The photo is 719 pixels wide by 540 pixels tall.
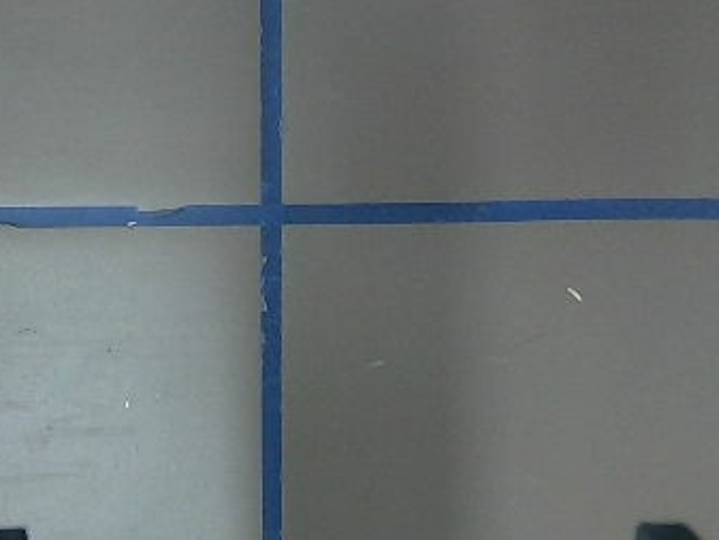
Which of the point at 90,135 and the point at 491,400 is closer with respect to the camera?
the point at 90,135

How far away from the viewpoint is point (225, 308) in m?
0.478

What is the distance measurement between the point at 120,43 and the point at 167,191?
0.233ft

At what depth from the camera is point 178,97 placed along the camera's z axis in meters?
0.463

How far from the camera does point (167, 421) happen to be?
482 millimetres

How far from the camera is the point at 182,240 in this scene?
1.547 feet

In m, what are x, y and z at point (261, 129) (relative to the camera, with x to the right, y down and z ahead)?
(-0.046, -0.066, 0.470)

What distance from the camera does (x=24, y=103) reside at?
0.454 metres

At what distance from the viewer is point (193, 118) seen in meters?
0.465

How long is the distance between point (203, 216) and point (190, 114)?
48 millimetres

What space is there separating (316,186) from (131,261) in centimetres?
9.6

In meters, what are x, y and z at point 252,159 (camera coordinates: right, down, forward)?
(-0.051, -0.052, 0.471)

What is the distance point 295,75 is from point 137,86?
0.074 metres

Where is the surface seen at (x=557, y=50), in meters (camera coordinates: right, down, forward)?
(0.092, -0.103, 0.483)

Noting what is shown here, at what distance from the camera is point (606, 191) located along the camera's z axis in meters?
0.494

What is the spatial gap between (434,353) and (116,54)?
20.8 cm

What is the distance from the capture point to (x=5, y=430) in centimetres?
47.2

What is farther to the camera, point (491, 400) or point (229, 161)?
point (491, 400)

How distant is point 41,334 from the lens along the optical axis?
0.469 metres

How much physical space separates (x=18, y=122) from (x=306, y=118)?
0.135m
